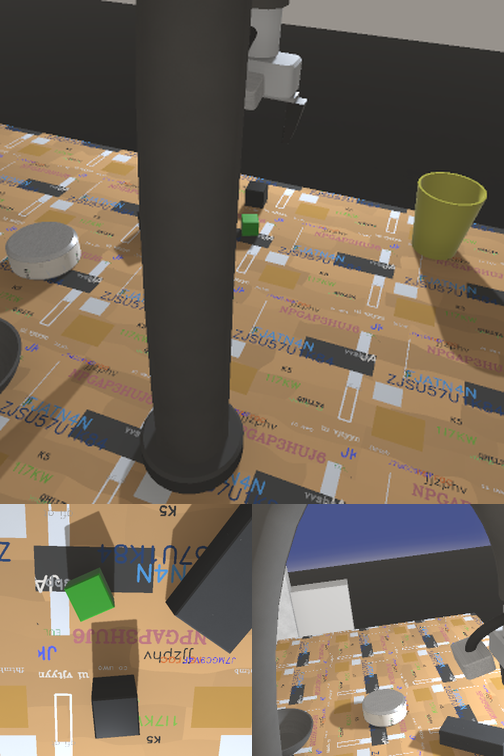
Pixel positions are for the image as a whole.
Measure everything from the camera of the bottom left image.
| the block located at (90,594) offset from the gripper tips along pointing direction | 4.6 in |
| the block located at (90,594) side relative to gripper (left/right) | left |
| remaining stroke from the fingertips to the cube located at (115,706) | 4.3 in |
